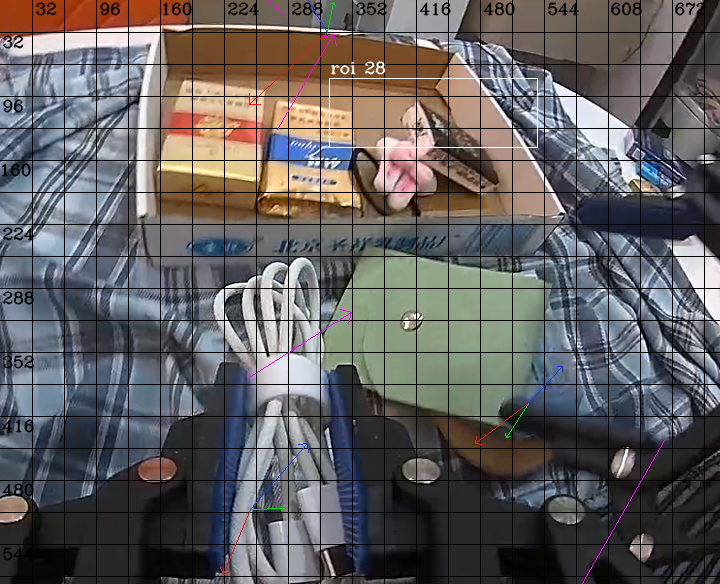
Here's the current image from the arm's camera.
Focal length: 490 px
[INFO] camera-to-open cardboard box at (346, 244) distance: 0.242m
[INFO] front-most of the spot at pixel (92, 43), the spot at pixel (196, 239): the spot at pixel (196, 239)
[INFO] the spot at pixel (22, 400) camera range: 0.168m
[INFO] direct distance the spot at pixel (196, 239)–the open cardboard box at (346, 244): 0.074m
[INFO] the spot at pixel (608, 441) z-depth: 0.134m
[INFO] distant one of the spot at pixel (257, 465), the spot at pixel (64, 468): the spot at pixel (64, 468)
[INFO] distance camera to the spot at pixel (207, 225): 0.206m
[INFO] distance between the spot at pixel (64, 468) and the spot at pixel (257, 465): 0.115m
